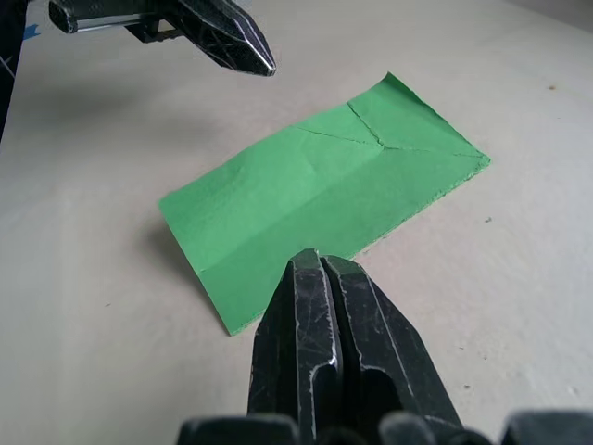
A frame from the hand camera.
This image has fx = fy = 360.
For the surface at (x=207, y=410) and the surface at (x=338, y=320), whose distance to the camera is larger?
Looks like the surface at (x=207, y=410).
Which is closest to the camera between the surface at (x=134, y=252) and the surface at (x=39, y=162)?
the surface at (x=134, y=252)
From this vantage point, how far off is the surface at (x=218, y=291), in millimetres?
Maybe 160 millimetres.
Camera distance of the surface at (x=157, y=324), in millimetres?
I'd estimate 155 millimetres.
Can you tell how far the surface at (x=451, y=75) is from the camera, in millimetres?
I'd say 226 millimetres.
